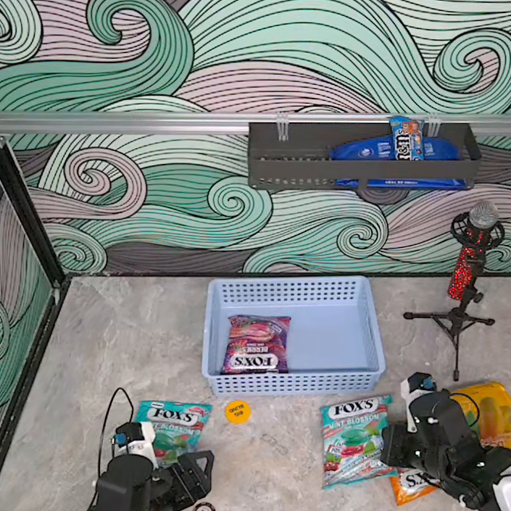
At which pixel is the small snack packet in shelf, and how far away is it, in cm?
(408, 133), 92.4 cm
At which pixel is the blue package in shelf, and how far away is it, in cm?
(373, 148), 94.9 cm
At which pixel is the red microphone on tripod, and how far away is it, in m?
(475, 232), 0.977 m
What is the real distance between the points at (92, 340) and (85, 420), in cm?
18.9
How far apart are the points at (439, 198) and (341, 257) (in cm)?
25.6
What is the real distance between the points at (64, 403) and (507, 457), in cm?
79.2
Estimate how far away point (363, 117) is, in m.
0.974
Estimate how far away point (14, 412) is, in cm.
106.4
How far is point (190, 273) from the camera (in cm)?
126.4
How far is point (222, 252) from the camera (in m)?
1.221
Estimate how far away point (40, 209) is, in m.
1.140
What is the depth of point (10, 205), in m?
1.085
